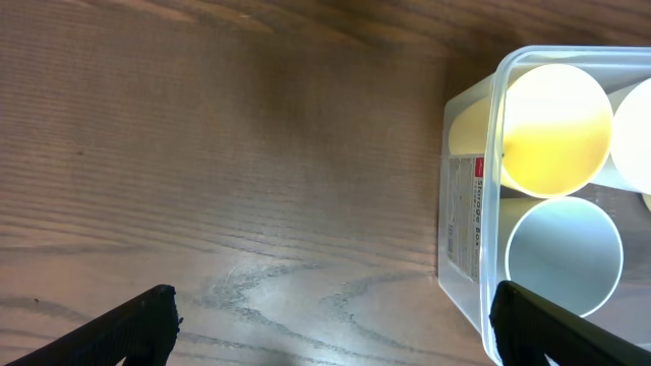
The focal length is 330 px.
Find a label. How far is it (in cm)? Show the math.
Location: (464, 177)
Endpoints: (461, 271), (466, 155)
Apparent size = sqrt((466 - 461)^2 + (271 - 155)^2) = 116 px
True size ≈ 8.1 cm
Distance = focal length * true size / apparent size = 330 * 8.1 / 116 = 23.0 cm
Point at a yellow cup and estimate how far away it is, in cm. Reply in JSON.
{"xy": [556, 108], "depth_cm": 21.5}
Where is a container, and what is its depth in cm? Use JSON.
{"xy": [617, 65], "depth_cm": 19.2}
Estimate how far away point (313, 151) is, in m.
0.269
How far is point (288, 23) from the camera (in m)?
0.260
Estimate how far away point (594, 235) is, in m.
0.212
